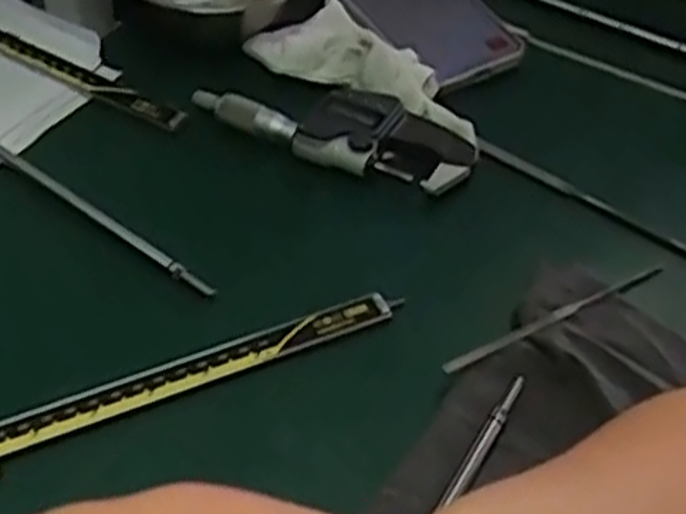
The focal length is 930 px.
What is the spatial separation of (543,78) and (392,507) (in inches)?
11.91

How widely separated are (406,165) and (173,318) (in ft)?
0.49

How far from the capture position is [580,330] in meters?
0.43

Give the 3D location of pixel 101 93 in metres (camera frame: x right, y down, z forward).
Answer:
(-0.138, -0.094, 0.523)

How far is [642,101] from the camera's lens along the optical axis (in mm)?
558

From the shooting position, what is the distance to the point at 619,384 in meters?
0.41

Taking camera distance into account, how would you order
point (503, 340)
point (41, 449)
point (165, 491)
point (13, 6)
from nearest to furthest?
point (165, 491), point (41, 449), point (503, 340), point (13, 6)

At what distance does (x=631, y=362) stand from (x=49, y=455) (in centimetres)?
25.9

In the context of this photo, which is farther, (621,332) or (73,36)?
(73,36)

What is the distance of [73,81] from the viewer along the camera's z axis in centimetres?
52.9

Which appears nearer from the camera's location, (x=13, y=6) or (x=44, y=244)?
(x=44, y=244)

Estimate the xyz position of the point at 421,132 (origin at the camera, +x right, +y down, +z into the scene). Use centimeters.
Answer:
(4.2, -6.8, 50.6)

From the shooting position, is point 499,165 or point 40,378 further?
point 499,165

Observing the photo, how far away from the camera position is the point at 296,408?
416 millimetres

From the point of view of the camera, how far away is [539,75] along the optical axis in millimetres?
569

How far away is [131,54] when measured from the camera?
567 millimetres

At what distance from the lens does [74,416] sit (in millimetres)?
390

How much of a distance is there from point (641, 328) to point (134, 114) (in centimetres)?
29.0

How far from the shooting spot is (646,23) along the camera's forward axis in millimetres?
587

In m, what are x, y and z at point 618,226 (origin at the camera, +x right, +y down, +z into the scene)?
(0.143, -0.016, 0.487)

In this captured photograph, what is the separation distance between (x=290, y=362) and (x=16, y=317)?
13.8 centimetres

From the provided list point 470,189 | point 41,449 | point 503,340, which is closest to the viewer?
point 41,449

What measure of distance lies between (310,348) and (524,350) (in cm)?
9.7
